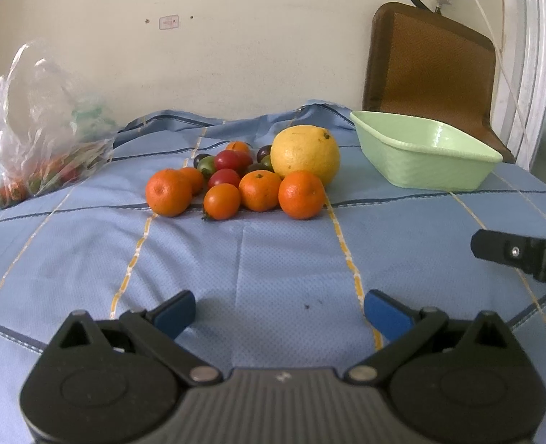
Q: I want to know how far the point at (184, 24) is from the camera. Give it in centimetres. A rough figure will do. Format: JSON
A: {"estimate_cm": 33}
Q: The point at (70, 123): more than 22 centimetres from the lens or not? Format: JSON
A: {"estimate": true}
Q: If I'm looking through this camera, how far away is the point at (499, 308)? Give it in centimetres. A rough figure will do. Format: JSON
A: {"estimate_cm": 13}
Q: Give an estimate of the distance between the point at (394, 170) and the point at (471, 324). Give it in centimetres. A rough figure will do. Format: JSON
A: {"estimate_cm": 21}
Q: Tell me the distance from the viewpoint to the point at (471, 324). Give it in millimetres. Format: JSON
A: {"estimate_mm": 68}
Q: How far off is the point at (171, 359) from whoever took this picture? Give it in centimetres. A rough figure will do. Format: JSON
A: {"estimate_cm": 6}
